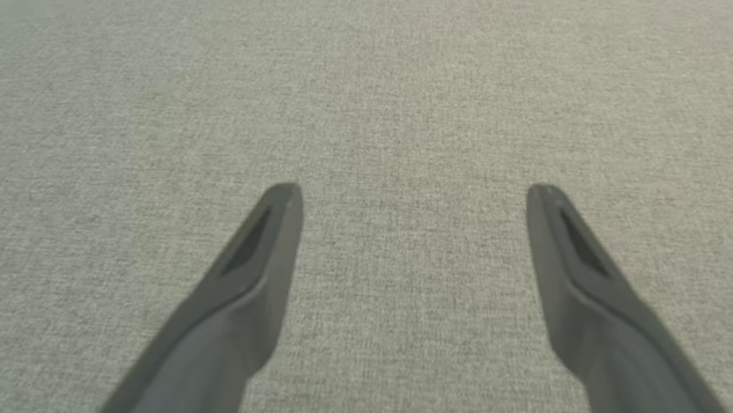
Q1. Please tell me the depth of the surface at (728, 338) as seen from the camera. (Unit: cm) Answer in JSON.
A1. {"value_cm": 17.7}

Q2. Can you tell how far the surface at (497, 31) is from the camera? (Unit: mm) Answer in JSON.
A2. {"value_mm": 312}

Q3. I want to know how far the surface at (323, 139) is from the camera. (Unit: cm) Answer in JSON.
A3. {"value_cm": 24.3}

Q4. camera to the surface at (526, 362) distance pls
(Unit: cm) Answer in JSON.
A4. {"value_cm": 17.3}

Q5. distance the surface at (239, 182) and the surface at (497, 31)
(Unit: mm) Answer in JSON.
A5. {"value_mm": 176}

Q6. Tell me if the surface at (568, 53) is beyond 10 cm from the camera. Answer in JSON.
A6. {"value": true}

